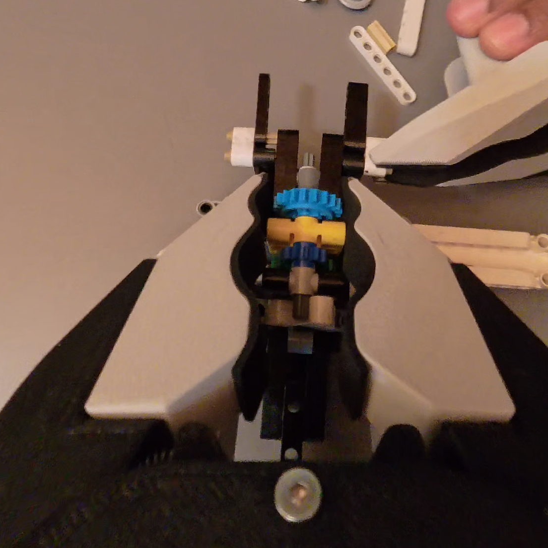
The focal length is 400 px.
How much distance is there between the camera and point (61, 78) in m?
0.174

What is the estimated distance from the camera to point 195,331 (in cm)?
8.0

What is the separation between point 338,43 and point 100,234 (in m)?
0.144

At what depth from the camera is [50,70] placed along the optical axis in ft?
0.571

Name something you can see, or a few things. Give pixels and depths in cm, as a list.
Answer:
- gear assembly (306, 225): 12.5 cm

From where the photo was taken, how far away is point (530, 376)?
69 millimetres

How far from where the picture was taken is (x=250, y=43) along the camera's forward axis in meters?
0.182

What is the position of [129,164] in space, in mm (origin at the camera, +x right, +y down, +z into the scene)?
(-63, -50, 176)

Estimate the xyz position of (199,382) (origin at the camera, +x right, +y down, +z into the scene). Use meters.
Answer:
(-0.012, 0.017, 0.072)

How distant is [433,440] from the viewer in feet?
0.217

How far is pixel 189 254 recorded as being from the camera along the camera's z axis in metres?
0.099

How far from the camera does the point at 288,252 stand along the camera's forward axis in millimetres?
127
